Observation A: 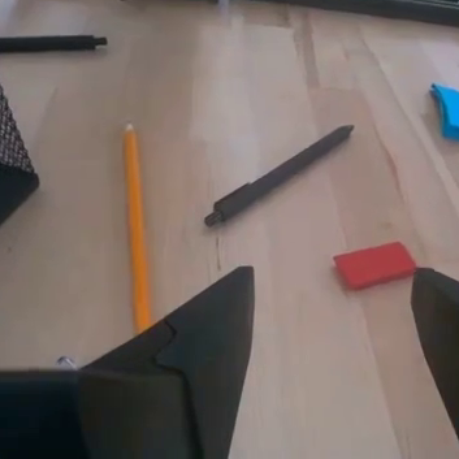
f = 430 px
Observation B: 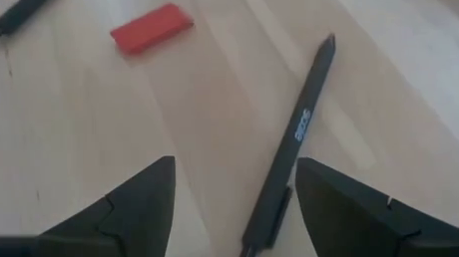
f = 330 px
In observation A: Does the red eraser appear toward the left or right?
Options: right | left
right
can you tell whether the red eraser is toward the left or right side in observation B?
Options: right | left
left
